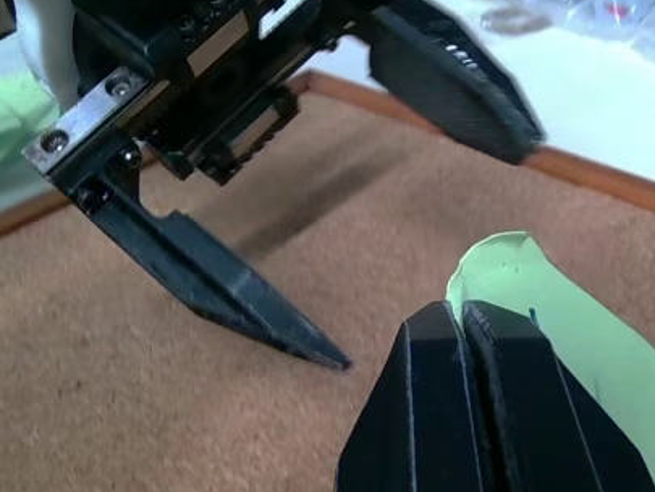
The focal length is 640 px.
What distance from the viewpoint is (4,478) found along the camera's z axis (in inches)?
7.23

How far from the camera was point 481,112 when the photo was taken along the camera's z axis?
0.161 meters

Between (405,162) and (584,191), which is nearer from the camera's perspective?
(584,191)

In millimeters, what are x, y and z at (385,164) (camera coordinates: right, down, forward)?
(28, -38, 298)

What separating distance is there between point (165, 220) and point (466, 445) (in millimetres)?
109

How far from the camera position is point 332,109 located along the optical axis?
0.353 meters

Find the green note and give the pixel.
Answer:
[620,395]

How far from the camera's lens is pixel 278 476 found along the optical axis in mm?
171

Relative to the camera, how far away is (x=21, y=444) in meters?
0.193

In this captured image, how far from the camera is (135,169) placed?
0.167 m

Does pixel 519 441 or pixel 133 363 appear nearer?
pixel 519 441

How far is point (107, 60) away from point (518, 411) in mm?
142

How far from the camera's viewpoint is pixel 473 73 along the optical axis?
158 millimetres

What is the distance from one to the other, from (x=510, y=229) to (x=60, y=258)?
7.11 inches

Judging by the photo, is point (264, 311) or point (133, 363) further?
point (133, 363)

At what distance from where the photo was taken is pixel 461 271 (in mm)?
125

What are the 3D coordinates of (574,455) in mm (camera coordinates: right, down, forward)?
(25, 21, 60)

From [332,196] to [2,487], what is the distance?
0.536ft
